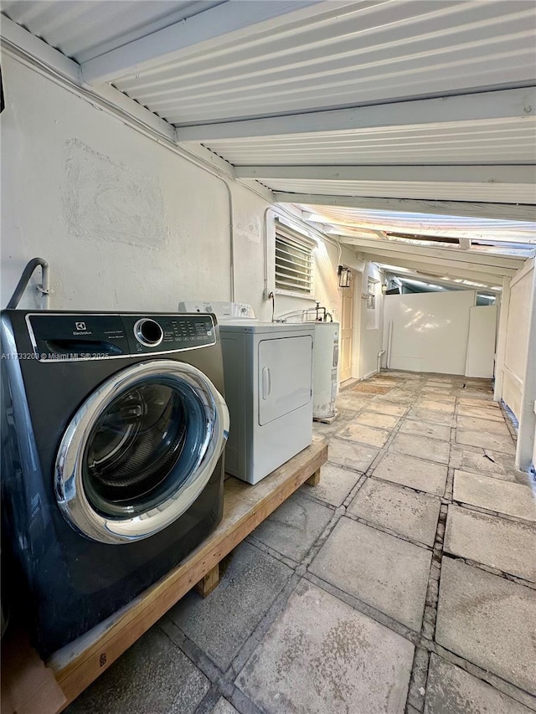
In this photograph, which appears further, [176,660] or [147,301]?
[147,301]

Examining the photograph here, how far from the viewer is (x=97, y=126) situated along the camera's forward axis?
160 centimetres

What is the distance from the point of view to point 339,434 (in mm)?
3250

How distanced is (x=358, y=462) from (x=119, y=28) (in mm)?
3090

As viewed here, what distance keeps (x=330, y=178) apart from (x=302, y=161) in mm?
236

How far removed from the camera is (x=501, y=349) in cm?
461

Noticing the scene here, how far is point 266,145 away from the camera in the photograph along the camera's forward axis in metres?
1.93

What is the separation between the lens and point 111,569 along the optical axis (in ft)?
3.10

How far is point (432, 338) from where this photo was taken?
22.6 ft

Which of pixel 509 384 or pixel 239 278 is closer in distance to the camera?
pixel 239 278

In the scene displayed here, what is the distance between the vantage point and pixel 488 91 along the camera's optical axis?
1177 millimetres

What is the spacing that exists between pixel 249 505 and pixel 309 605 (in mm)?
498

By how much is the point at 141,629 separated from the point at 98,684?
25 centimetres

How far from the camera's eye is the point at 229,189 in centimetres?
250

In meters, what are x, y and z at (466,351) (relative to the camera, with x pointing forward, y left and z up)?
(6.48, -4.52, 0.13)

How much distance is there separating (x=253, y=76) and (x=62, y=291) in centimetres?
141

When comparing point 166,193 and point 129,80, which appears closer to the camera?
point 129,80

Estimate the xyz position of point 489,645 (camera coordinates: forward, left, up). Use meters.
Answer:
(1.15, -0.89, -1.17)

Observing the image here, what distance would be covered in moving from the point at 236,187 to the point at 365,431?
9.52 ft

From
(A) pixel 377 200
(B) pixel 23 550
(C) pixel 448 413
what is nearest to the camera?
(B) pixel 23 550

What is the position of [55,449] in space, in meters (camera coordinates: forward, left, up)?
(0.80, 0.59, -0.26)

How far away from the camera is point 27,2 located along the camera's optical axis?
112cm

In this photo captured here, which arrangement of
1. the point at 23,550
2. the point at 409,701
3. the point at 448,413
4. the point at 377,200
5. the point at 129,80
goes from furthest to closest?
the point at 448,413 → the point at 377,200 → the point at 129,80 → the point at 409,701 → the point at 23,550
